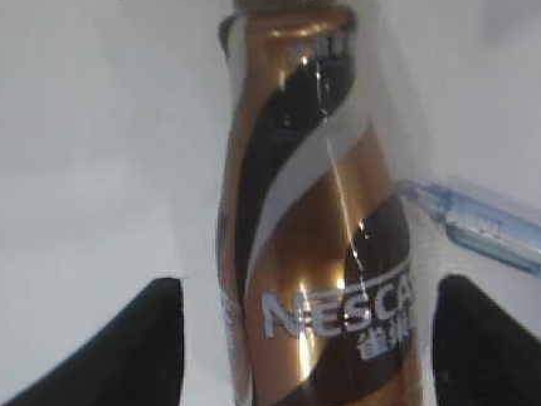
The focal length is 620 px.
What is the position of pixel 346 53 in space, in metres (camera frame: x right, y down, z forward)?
(0.019, -0.038, 0.154)

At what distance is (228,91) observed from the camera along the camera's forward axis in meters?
0.196

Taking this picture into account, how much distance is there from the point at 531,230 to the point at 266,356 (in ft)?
0.318

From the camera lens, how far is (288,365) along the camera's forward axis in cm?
16.4

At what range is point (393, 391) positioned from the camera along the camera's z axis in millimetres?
170

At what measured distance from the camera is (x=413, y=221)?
0.207 meters

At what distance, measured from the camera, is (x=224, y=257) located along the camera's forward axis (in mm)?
167

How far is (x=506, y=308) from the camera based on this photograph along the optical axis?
215mm

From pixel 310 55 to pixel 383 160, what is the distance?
0.120ft

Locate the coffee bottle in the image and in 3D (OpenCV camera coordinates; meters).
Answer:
(316, 255), at (0.012, 0.013, 0.155)

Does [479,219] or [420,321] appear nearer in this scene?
[479,219]

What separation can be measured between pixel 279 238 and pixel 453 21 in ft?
0.288

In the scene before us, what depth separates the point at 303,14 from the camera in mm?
148

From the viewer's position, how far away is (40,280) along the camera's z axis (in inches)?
8.80

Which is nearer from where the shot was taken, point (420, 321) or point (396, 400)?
point (396, 400)

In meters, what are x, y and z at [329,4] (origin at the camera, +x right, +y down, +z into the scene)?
(0.014, -0.049, 0.150)

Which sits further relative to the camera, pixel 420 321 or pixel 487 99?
pixel 420 321

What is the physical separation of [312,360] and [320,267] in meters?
0.025
